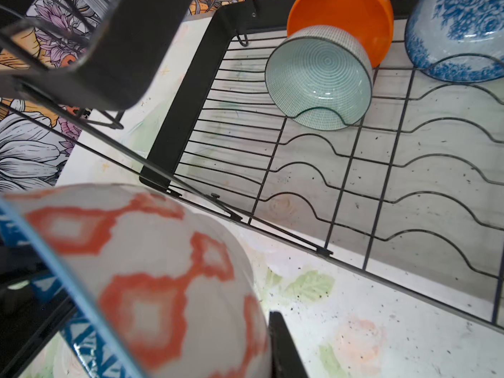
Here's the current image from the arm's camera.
> Does the patterned bowl near 318,69 need to move down or up in the image so that it reaches the orange bowl near 344,1?
up
> Is the patterned bowl near 318,69 less than 8.5 cm in width? Return a boolean.
false
> Give the horizontal direction the orange bowl near 344,1 has to move in to be centred in the image.
left
